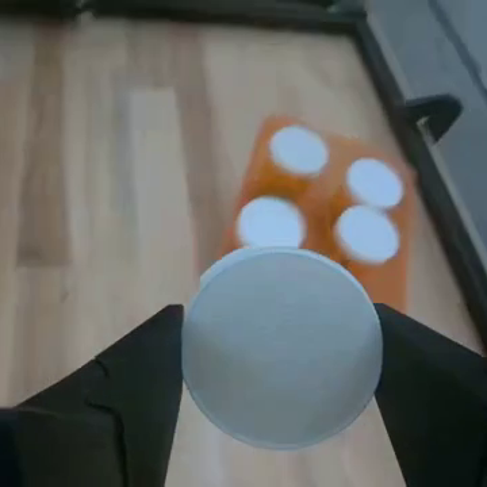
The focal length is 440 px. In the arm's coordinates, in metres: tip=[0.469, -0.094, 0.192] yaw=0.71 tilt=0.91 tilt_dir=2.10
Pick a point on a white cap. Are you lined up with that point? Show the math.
White cap: at (207, 355)
Where the gripper would land, going straight down: (275, 319)
Offset right in the picture: about -0.018 m
Offset up in the picture: about -0.011 m
Picture right, in the arm's axes = (cos(yaw), sin(yaw)) = (cos(0.71), sin(0.71)) = (0.758, 0.652)
Picture up, in the arm's axes = (-sin(yaw), cos(yaw)) = (-0.652, 0.758)
Move = offset right * picture right + offset up * picture up = -0.018 * (0.758, 0.652) + (-0.011) * (-0.652, 0.758) = (-0.006, -0.020) m
Goal = tip + move = (0.469, -0.094) + (-0.006, -0.020) = (0.463, -0.114) m
Distance to move = sqrt((-0.006)^2 + (-0.020)^2) = 0.021 m
Lined up (within 0.02 m)? 0.021 >= 0.02, so no
